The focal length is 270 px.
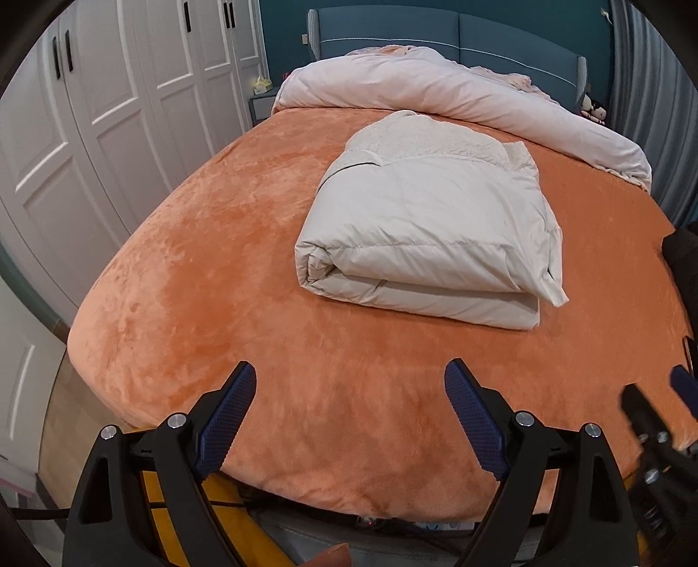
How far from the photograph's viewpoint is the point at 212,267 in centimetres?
34.8

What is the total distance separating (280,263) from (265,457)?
234mm

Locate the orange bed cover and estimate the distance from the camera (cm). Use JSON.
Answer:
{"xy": [218, 270], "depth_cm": 34.4}

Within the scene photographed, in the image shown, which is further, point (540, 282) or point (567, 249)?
point (567, 249)

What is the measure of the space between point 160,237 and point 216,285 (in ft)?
0.71

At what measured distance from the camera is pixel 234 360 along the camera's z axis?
257 millimetres

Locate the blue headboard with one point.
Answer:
[436,35]

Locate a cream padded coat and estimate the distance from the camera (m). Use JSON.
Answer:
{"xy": [430, 223], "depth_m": 0.214}

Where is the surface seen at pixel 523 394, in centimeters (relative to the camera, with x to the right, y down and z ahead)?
(17.1, 9.9, 21.7)

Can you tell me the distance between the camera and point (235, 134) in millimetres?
1452

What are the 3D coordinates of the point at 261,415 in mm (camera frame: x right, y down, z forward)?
(-81, 111, 223)

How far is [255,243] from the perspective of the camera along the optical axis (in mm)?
374

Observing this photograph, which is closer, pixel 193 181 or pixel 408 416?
pixel 408 416

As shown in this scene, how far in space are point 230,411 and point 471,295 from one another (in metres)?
0.23

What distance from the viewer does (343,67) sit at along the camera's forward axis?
78.2 cm

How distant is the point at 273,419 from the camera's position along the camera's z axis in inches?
8.72

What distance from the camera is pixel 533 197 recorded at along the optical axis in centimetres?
24.8

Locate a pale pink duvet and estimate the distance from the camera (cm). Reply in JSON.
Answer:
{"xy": [458, 105], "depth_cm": 73.5}

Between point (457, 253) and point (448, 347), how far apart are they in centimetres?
10.1

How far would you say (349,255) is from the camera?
0.775 feet

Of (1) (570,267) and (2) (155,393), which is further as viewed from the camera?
(1) (570,267)
